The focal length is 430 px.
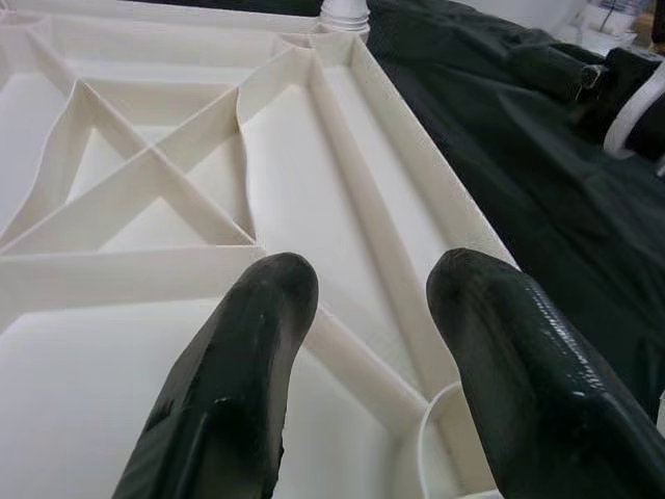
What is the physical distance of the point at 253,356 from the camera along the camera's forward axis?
6.2cm

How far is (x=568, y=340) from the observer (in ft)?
0.201

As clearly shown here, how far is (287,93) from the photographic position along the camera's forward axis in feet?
0.935

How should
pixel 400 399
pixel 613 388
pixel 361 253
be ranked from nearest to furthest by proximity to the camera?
pixel 613 388, pixel 400 399, pixel 361 253

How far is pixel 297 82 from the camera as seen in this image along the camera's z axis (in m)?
0.297

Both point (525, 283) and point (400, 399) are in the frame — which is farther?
point (400, 399)

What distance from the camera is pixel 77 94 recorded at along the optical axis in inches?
8.33

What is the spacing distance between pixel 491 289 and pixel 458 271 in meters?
0.012

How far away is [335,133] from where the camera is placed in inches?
9.93

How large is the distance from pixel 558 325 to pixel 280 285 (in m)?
0.048

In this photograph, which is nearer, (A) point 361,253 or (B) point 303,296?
(B) point 303,296

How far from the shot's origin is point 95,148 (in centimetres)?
20.3

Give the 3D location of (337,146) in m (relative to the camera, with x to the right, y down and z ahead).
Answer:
(0.001, -0.059, 0.245)

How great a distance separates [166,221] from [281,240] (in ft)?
0.161

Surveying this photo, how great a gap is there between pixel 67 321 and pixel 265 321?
10.4cm

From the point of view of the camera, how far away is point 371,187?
208mm

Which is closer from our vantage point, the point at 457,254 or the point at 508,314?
the point at 508,314

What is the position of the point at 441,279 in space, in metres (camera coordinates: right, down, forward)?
(0.023, 0.007, 0.091)

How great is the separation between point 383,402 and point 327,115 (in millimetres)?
188

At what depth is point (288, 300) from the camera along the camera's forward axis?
0.080 metres

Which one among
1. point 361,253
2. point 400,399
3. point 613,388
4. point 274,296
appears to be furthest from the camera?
point 361,253

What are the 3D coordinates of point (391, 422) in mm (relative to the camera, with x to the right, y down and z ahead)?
(18, 55, 132)
